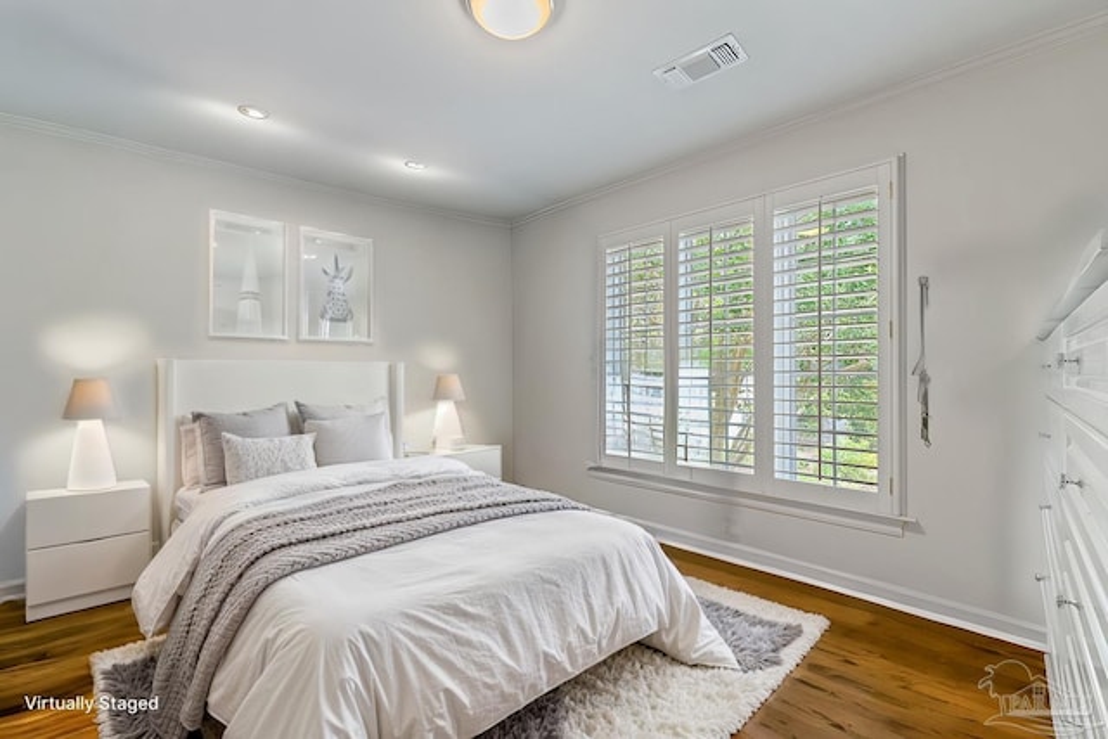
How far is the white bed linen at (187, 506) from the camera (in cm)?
302.7
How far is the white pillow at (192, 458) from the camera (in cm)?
322.3
